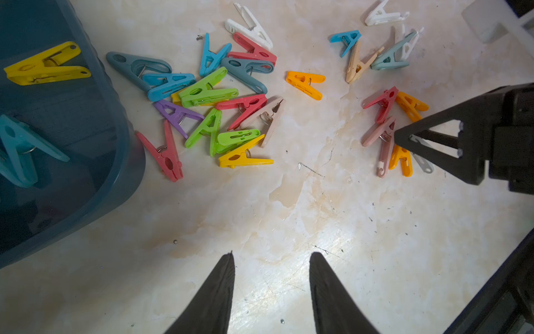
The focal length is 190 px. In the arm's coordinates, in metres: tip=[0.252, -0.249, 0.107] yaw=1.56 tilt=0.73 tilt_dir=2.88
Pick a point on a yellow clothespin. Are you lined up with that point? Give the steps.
Yellow clothespin: at (234, 158)
Going straight down, the gripper lands at: (247, 239)
Error right in the picture ~ -0.016 m
Error up in the picture ~ 0.075 m
Picture right, in the arm's axes = (cos(yaw), sin(yaw)) = (cos(1.56), sin(1.56)) = (0.011, 1.000)
Picture up, in the arm's axes = (-sin(yaw), cos(yaw)) = (-1.000, 0.011)
Move = error right * picture right + error up * picture up = -0.016 * (0.011, 1.000) + 0.075 * (-1.000, 0.011) = (-0.075, -0.015) m
Goal = tip + move = (0.252, -0.249) + (-0.075, -0.015) = (0.177, -0.264) m
Distance to move = sqrt((-0.075)**2 + (-0.015)**2) = 0.076 m
Lined up (within 0.02 m)? 0.076 >= 0.02, so no
